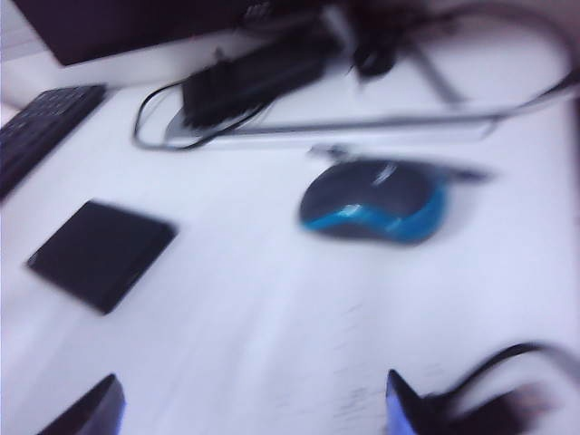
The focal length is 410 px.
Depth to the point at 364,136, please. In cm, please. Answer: It's 32 cm away.
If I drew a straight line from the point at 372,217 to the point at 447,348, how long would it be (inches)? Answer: roughly 3 in
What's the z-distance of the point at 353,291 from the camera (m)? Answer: Around 0.24 m.
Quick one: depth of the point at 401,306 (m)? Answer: 0.22 m.
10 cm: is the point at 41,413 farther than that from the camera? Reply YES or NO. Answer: YES
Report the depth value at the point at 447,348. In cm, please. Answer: Estimated at 20 cm.
